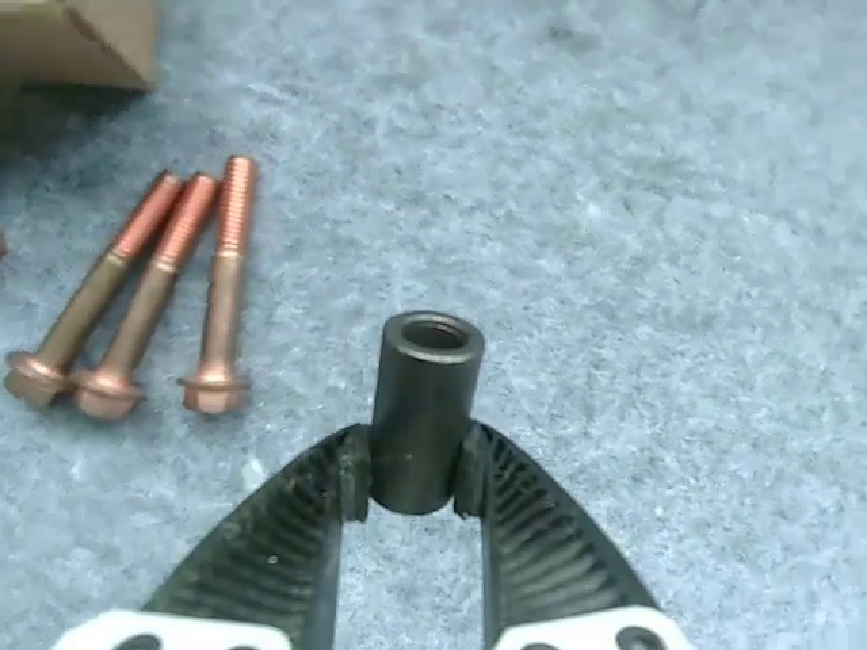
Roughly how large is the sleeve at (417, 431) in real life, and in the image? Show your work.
True size ≈ 4.0 cm
Edges: (404, 514), (438, 312)
Size in the image = √((438 - 404)² + (514 - 312)²) = 205 px
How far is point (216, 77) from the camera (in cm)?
18.3
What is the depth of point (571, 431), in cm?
19.5
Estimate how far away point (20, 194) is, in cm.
18.1
